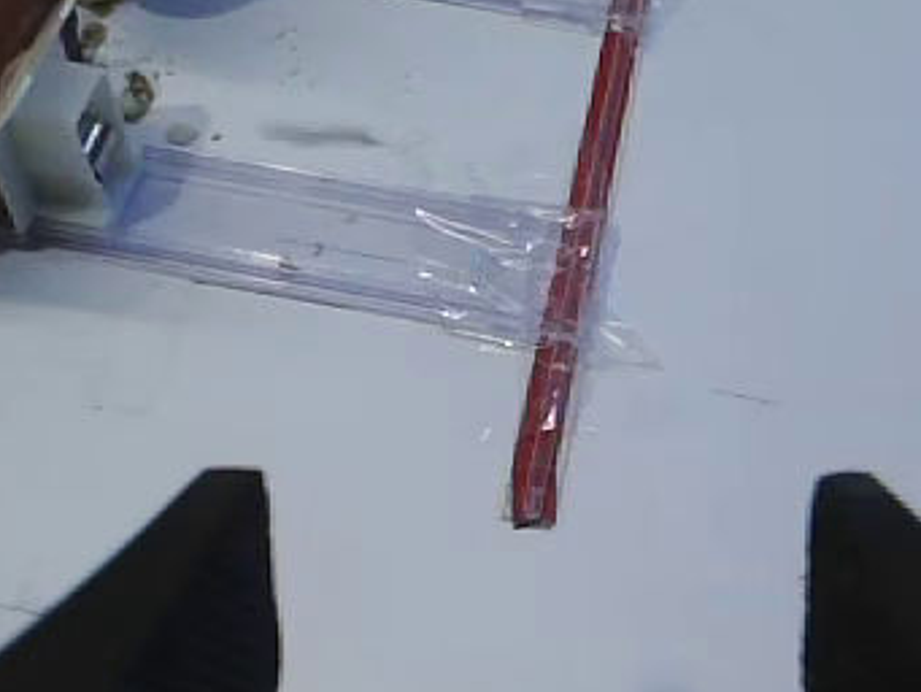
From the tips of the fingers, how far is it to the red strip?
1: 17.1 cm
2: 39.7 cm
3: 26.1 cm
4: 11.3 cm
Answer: 3
